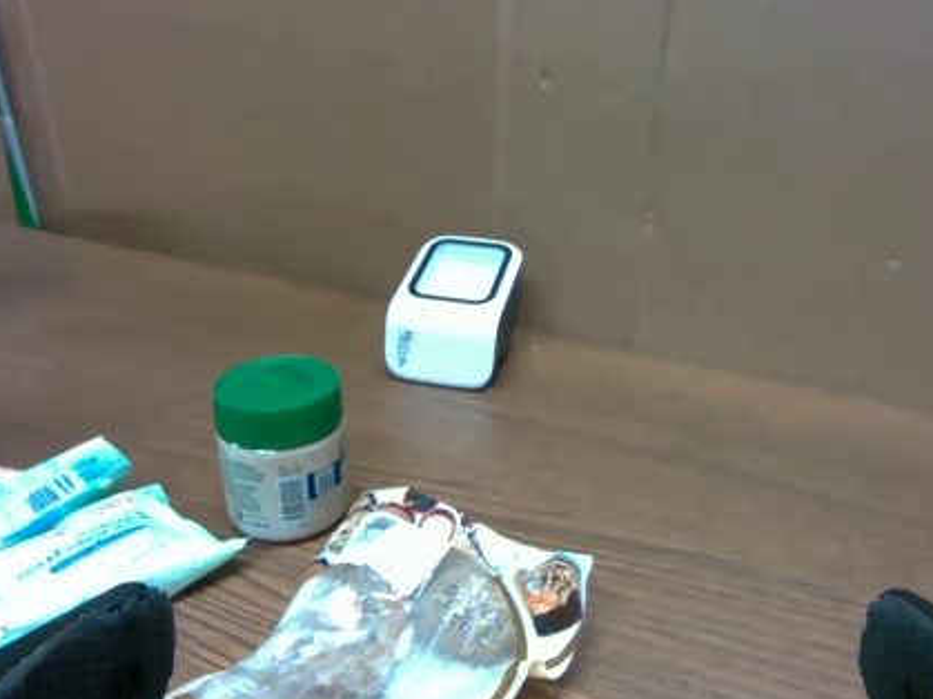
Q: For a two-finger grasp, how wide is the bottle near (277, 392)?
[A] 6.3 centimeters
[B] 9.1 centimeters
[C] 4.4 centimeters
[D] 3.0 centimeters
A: A
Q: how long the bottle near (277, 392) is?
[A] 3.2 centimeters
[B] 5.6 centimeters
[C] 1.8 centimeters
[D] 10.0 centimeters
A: D
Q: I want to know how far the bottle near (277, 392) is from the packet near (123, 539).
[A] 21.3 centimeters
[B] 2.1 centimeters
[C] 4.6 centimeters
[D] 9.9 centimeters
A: D
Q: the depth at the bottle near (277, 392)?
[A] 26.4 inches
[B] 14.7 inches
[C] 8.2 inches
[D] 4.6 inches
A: B
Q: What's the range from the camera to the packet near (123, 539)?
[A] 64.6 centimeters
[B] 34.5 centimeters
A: B
